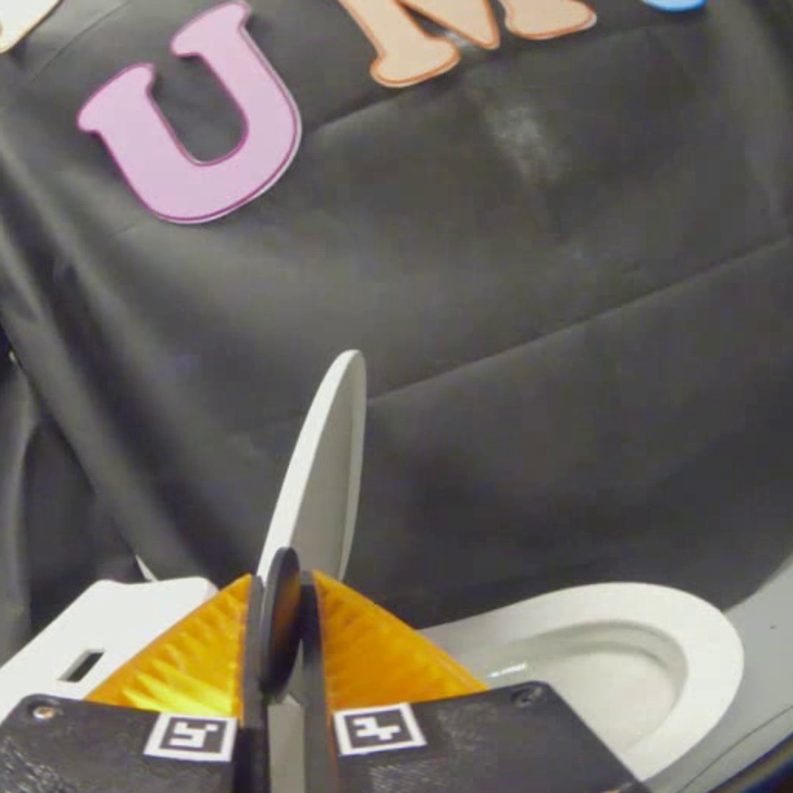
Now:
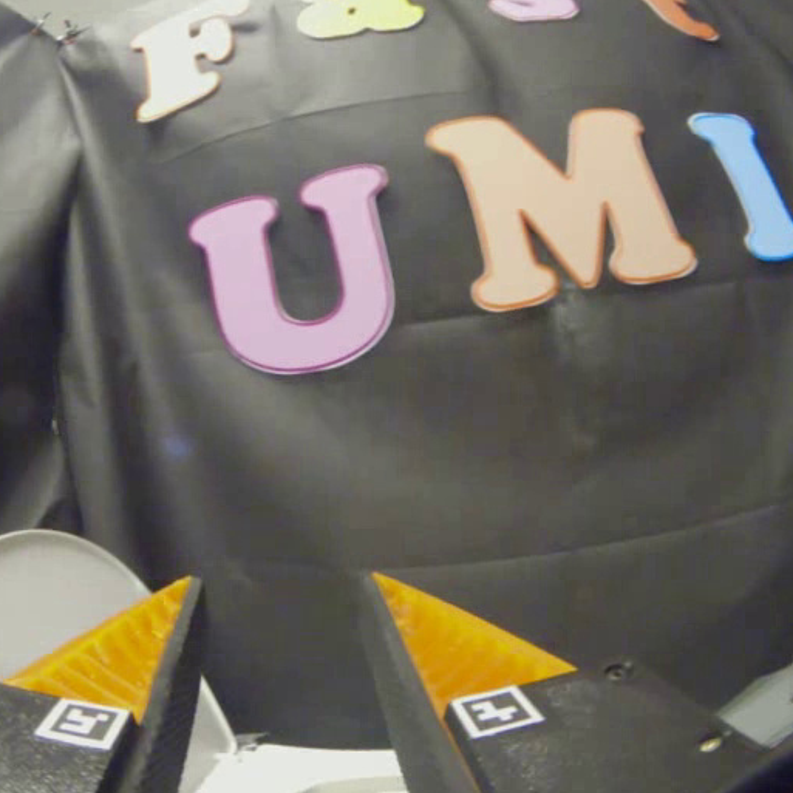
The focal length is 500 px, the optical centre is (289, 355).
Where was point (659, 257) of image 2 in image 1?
[554, 14]
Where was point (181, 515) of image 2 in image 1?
[163, 401]
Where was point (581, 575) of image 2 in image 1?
[611, 347]
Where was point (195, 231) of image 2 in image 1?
[83, 120]
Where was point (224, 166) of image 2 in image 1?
[92, 55]
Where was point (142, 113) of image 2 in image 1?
[0, 45]
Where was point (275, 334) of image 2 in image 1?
[193, 182]
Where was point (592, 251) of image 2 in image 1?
[483, 17]
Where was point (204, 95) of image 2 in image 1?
[53, 6]
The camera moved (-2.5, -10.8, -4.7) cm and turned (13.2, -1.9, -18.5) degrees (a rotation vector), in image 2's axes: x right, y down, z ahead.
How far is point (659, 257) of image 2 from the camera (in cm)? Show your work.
In image 1: (554, 14)
Lens distortion: too large to triangulate
Depth by eye ≈ 53.9 cm
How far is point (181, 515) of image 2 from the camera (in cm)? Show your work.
In image 1: (163, 401)
Lens distortion: too large to triangulate
Depth by eye ≈ 67.7 cm
